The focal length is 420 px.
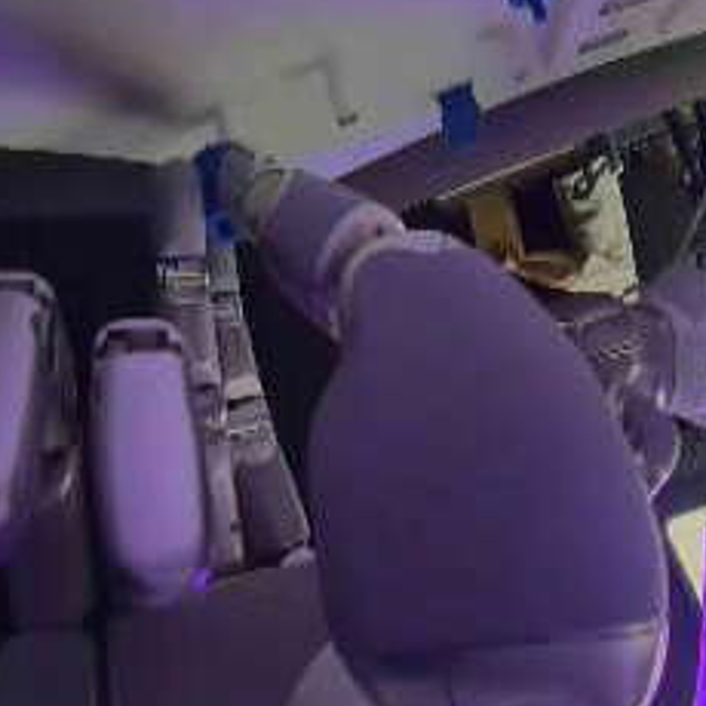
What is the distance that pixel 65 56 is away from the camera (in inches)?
2.74

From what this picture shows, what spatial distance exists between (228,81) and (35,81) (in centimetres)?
5.9

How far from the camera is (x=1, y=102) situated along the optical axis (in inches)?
2.72

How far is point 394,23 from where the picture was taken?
11.5cm

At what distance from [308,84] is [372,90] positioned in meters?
0.04

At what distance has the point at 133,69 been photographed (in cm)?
8.7

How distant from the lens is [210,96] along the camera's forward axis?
11.8cm

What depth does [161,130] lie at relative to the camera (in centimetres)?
12.4

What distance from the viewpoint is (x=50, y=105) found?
0.268 ft

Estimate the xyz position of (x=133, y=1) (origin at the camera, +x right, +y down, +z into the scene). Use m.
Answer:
(-0.045, -0.058, 0.066)

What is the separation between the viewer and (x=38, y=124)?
0.09 m

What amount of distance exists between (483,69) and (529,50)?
2.4 cm

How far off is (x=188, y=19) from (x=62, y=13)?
0.03 metres

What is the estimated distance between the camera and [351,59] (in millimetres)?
130

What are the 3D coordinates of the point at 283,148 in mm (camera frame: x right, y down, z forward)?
(-33, -80, 191)

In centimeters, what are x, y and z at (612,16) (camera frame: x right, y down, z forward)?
(10.9, -10.7, 12.9)

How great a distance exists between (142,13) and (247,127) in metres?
0.08
